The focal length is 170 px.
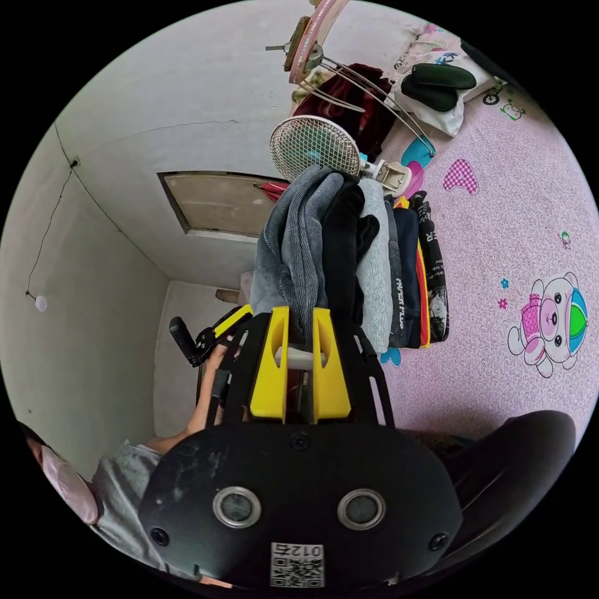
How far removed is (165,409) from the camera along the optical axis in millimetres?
2676

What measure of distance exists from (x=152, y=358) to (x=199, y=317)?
4.479ft

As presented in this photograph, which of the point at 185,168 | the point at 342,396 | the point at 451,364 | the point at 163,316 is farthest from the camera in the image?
the point at 163,316

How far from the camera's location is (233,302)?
10.918 ft

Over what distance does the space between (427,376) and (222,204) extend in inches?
67.44

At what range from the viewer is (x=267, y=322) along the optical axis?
103 millimetres

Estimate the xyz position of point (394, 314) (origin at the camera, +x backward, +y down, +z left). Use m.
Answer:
(-0.216, 0.013, -0.129)

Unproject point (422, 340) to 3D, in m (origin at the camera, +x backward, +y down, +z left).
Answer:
(-0.244, 0.059, -0.206)

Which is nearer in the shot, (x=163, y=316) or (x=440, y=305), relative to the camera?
(x=440, y=305)

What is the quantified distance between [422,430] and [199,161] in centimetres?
158.2

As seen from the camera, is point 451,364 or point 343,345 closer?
point 343,345

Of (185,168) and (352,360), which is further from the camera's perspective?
(185,168)

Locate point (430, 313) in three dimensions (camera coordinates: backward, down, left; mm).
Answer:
(-250, 14, -225)

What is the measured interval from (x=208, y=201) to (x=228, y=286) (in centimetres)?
221.1

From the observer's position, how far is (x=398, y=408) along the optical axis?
0.285 meters

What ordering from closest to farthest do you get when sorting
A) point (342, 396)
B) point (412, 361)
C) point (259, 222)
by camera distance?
point (342, 396), point (412, 361), point (259, 222)

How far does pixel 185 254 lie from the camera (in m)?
2.141

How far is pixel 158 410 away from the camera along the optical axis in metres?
2.615

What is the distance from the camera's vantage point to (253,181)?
1049 mm

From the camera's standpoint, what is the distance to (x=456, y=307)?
21.0 cm

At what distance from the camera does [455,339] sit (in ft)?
0.671

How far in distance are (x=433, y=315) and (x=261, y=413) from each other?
0.302 metres

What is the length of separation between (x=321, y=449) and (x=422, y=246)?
1.142ft
